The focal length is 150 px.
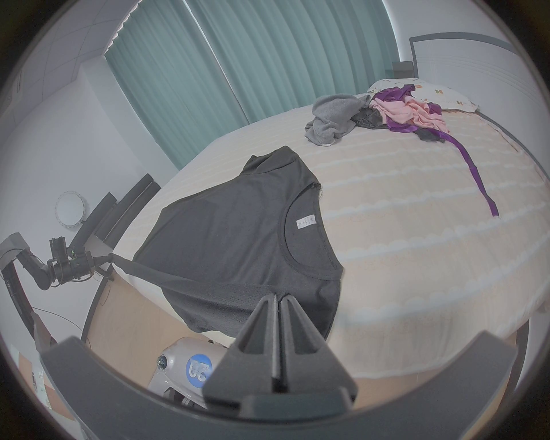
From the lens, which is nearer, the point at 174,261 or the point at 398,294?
the point at 398,294

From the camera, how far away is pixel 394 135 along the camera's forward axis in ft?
1.043

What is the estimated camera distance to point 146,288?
0.287 m

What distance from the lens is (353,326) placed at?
12.5 centimetres

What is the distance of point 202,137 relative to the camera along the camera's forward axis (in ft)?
5.802

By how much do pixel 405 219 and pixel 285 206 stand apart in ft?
0.663

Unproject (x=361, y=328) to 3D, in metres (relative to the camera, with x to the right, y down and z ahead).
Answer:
(0.091, 0.112, 0.120)

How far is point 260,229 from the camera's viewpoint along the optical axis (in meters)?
0.267

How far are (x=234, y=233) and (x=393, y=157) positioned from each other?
0.382 meters

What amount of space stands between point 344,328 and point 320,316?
0.029 m

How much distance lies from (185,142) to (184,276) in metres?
2.372

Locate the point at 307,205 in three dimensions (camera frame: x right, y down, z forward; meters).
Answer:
(0.060, -0.026, 0.262)

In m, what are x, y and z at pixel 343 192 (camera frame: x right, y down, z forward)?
(0.127, -0.052, 0.254)

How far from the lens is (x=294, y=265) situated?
7.76 inches

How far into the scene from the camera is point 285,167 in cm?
37.1

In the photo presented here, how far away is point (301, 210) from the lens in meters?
0.262

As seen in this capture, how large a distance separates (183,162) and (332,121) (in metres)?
2.617

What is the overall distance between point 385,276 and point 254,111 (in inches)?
71.33

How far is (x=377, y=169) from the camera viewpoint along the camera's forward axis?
10.14 inches

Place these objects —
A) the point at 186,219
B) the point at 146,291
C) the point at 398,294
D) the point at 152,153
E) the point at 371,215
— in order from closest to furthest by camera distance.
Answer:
the point at 398,294 < the point at 371,215 < the point at 146,291 < the point at 186,219 < the point at 152,153

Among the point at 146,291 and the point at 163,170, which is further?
the point at 163,170

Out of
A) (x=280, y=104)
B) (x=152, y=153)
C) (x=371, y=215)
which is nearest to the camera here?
(x=371, y=215)

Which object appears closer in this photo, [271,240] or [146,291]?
[271,240]
